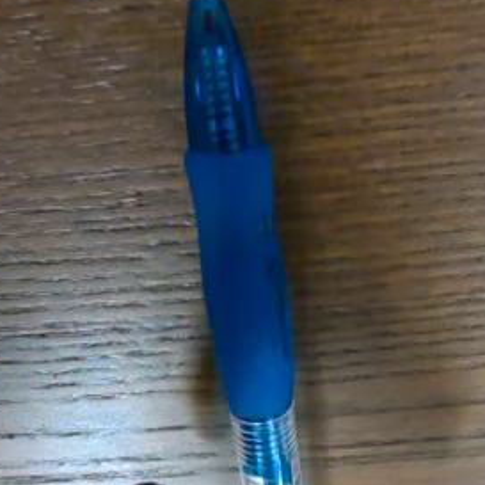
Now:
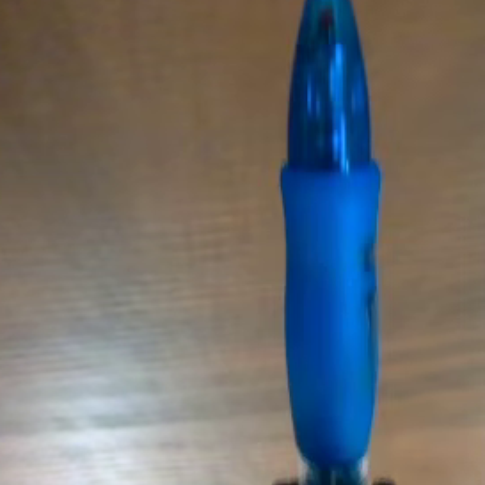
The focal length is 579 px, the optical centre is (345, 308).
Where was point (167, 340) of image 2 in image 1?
[92, 354]
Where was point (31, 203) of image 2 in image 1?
out of view
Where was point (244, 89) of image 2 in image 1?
out of view
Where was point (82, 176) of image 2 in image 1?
out of view
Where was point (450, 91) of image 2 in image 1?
out of view
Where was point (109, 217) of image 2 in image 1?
out of view
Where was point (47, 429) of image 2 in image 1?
out of view
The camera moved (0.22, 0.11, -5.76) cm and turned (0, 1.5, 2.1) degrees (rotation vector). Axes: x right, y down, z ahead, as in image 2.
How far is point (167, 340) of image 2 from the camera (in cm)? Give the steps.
Match in image 1: (92, 354)
Lens distortion: small
Without the rotation = (92, 354) rotated by (0, -1.5, -2.1) degrees = (76, 364)
Shift in x = 76 - 167 = -91 px
Pixels from centre = 76 - 345 = -269 px
Depth = (focal length · move right - pixels from centre · move ahead) / shift = (579 · 0.22 - (-269) · (-5.76)) / (-91) = (127.38 - 1549.44) / (-91) = -1422.06 / (-91) = 15.6 cm
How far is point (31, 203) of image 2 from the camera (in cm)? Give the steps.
Match in image 1: out of view, so can't triangulate
Depth by eye ≈ 13.5 cm
